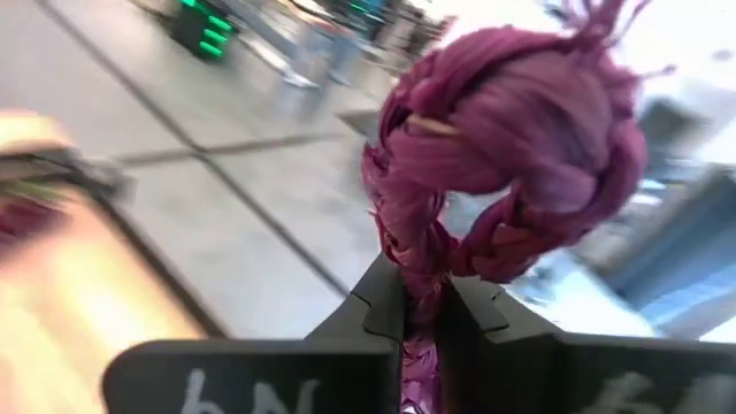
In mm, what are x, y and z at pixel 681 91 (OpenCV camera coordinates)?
(2387, -863, 2792)

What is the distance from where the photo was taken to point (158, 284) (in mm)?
561

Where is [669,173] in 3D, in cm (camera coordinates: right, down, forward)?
(237.9, -25.4, 288.8)

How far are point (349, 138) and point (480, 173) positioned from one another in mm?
3816

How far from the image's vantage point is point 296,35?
3726 mm

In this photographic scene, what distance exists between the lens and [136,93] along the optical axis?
2.486 m

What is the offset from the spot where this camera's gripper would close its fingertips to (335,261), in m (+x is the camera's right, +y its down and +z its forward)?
(-0.190, 0.305, 2.053)

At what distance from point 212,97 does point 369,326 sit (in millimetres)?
3326

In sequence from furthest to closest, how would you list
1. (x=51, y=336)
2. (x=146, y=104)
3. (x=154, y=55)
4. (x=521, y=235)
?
(x=154, y=55) > (x=146, y=104) > (x=51, y=336) > (x=521, y=235)

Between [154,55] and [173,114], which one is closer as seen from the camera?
[173,114]

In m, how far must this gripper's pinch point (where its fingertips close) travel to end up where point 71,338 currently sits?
0.519

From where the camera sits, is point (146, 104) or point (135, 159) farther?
point (146, 104)

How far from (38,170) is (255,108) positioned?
2.829 metres

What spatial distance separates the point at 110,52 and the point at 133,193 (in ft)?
5.429

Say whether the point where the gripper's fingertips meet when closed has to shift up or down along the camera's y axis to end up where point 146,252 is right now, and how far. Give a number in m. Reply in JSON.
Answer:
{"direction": "down", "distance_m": 0.055}

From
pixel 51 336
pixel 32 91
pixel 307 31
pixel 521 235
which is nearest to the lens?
pixel 521 235

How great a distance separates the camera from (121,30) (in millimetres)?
3131

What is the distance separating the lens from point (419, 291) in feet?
0.278

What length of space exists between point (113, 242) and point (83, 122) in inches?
75.82

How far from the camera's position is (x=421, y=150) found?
0.070 meters

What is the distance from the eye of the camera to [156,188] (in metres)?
1.881

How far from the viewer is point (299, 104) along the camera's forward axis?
379.8 centimetres

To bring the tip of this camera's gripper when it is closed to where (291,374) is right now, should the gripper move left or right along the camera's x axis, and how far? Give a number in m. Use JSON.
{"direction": "left", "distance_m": 0.017}

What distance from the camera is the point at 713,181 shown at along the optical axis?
2722mm

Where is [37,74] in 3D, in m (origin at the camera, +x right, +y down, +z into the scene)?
(-1.894, -0.756, 2.124)

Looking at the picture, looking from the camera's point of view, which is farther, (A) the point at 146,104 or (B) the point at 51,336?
(A) the point at 146,104
